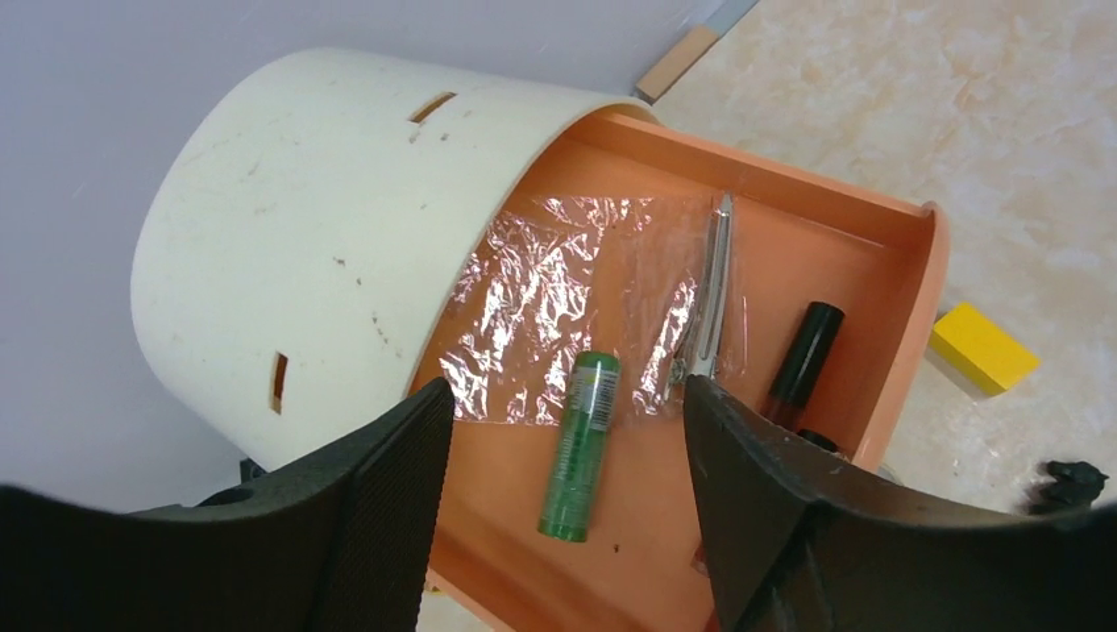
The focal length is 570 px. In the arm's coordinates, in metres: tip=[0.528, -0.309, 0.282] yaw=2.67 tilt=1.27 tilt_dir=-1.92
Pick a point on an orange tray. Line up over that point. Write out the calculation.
Orange tray: at (835, 244)
Where the gripper would land: (636, 436)
Gap right in the image: about 0.079 m
Gap up in the image: about 0.067 m
Image right, in the arm's axes = (cos(yaw), sin(yaw)) = (cos(2.67), sin(2.67)) = (-0.891, 0.454)
Image up, in the arm's axes = (-sin(yaw), cos(yaw)) = (-0.454, -0.891)
Move = gap right * image right + gap up * image up = 0.079 * (-0.891, 0.454) + 0.067 * (-0.454, -0.891) = (-0.101, -0.024) m
New position = tip + move = (0.528, -0.309) + (-0.101, -0.024) = (0.427, -0.333) m
Distance to move = sqrt((-0.101)^2 + (-0.024)^2) = 0.104 m
Lined up already (within 0.02 m)? 0.104 >= 0.02, so no
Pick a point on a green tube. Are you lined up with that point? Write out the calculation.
Green tube: at (594, 375)
Where the gripper would land: (636, 436)
Gap right in the image: about -0.010 m
Gap up in the image: about 0.020 m
Image right, in the arm's axes = (cos(yaw), sin(yaw)) = (cos(2.67), sin(2.67)) = (-0.891, 0.454)
Image up, in the arm's axes = (-sin(yaw), cos(yaw)) = (-0.454, -0.891)
Move = gap right * image right + gap up * image up = -0.010 * (-0.891, 0.454) + 0.020 * (-0.454, -0.891) = (0.000, -0.022) m
New position = tip + move = (0.528, -0.309) + (0.000, -0.022) = (0.528, -0.331) m
Distance to move = sqrt(0.000^2 + (-0.022)^2) = 0.022 m
Lined up (within 0.02 m)? 0.022 >= 0.02, so no
